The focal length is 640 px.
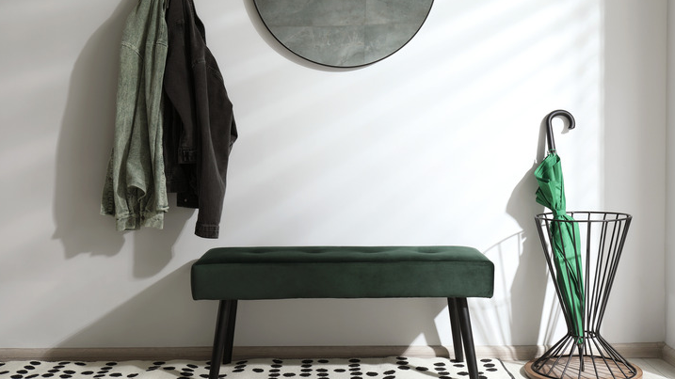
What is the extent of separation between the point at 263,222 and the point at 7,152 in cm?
111

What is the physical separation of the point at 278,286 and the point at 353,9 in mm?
1162

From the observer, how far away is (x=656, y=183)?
8.64 ft

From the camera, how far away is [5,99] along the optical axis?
268 cm

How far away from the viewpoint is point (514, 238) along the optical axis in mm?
2661

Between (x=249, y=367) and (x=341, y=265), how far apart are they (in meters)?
0.62

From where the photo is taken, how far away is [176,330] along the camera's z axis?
8.87ft

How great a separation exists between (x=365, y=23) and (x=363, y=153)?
0.53 metres

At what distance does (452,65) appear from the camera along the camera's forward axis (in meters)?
2.63

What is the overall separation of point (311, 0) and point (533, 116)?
103 centimetres

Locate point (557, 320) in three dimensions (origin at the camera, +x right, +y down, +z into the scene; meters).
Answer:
(0.93, 0.55, 2.66)

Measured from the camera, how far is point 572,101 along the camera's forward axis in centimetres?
264

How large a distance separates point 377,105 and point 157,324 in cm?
131

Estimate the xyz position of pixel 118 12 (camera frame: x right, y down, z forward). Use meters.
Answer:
(-0.91, -0.73, 2.65)

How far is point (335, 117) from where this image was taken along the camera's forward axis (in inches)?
105

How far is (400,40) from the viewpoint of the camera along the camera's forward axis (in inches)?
103

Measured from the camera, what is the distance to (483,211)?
2662mm

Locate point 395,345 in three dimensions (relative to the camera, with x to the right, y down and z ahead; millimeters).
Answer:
(245, 657, 2671)
